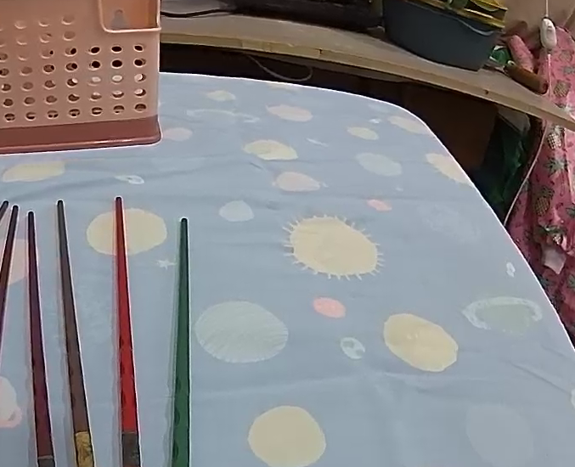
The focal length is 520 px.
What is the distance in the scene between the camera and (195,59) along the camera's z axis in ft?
2.504

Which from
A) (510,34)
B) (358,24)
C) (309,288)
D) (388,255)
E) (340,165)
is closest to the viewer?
(309,288)

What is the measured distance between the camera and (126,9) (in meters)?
0.438

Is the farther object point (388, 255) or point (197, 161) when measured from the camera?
point (197, 161)

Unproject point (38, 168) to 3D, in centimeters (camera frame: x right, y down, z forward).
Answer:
(-19.5, -5.9, 39.0)

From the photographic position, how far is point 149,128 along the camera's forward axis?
45.6 cm

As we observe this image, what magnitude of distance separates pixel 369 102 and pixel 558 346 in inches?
16.61

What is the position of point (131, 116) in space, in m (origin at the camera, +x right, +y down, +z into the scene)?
(-0.130, -0.106, 0.441)

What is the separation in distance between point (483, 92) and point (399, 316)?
634 millimetres

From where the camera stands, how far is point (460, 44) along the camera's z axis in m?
0.861

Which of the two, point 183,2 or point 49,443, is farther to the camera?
point 183,2

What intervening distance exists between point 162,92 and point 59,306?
368 millimetres

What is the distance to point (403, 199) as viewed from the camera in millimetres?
439

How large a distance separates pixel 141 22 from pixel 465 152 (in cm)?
72.3

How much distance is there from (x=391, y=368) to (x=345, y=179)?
0.207 meters

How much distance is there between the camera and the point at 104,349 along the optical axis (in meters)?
0.248

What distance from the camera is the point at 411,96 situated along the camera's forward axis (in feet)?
2.972

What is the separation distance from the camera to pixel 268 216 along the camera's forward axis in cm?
37.6

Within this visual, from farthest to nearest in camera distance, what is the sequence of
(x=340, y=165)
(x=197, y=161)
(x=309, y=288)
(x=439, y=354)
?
(x=340, y=165), (x=197, y=161), (x=309, y=288), (x=439, y=354)

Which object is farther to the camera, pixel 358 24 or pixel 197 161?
pixel 358 24

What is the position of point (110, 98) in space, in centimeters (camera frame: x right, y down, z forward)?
(-14.3, -12.0, 42.5)

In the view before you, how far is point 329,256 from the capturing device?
1.145 ft

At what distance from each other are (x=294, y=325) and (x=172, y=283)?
74mm
